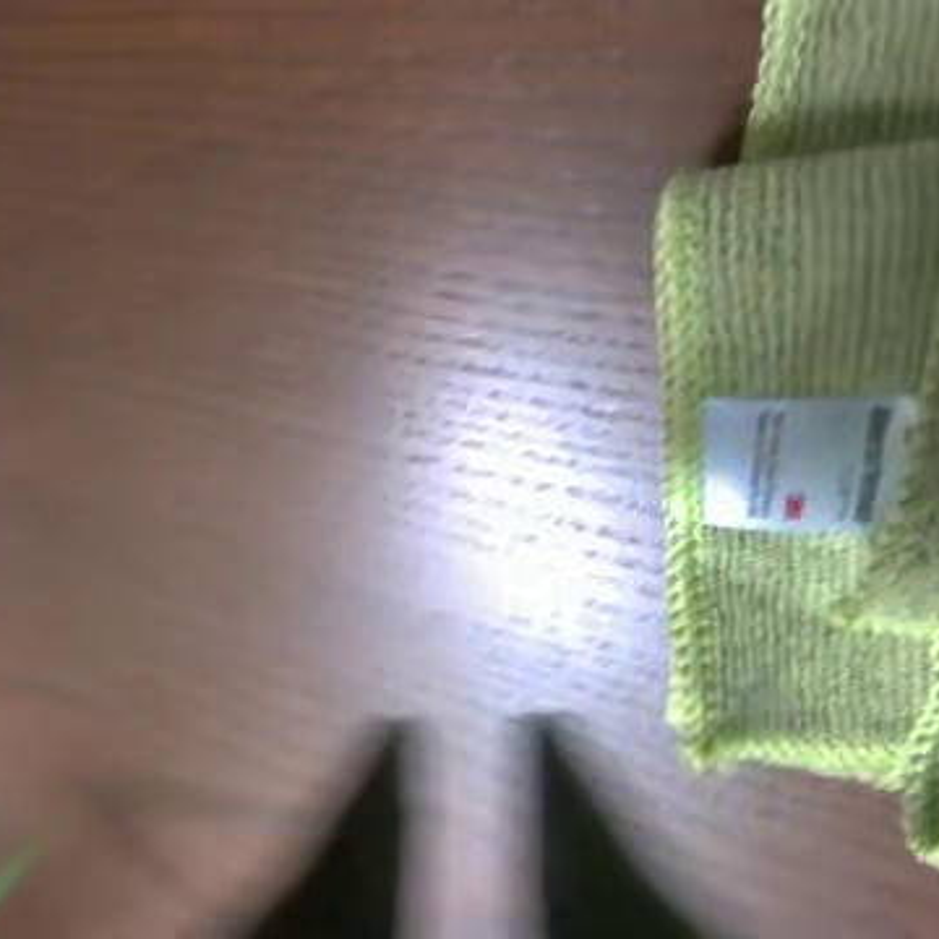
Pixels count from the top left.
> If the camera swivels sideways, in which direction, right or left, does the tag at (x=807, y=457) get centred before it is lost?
right
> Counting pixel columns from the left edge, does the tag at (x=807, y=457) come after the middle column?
yes
